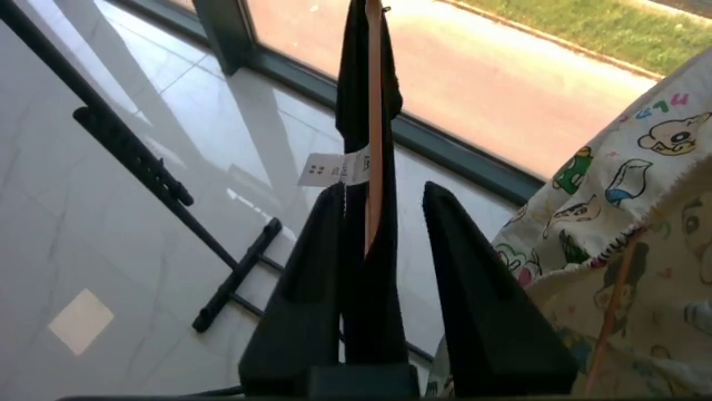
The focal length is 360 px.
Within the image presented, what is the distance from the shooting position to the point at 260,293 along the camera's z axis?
79.9cm

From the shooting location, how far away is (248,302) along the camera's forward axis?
0.788m
